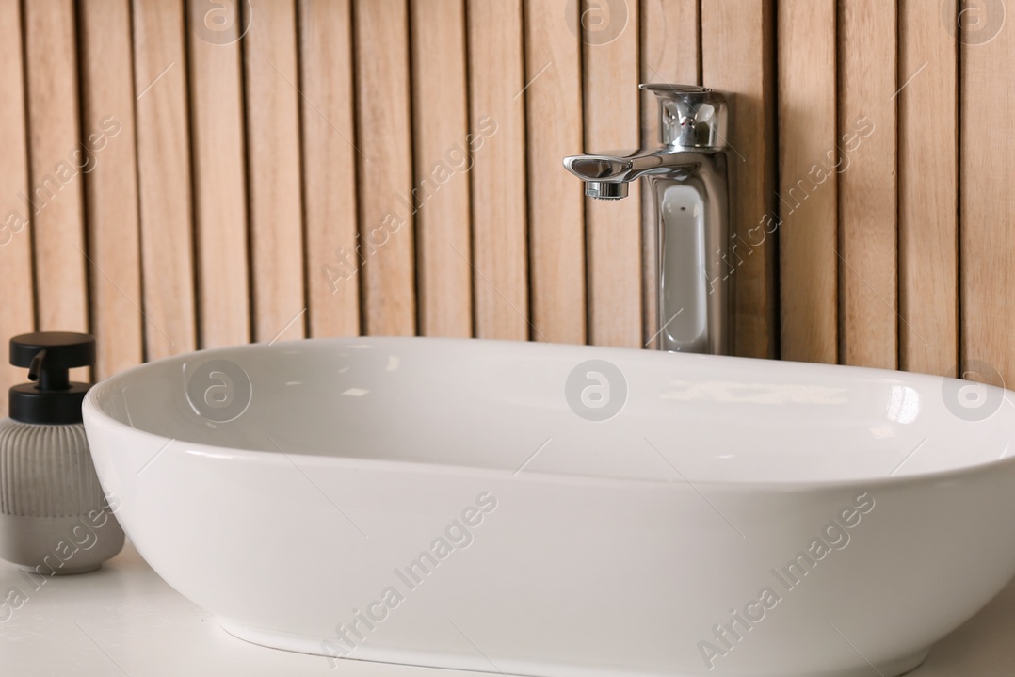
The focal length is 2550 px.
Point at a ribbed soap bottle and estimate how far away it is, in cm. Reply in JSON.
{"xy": [49, 464], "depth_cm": 152.9}
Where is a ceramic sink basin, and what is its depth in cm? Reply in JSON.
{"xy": [574, 504], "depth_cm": 130.3}
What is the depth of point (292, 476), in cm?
133.6
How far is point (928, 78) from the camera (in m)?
1.546
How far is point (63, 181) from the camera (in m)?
1.708
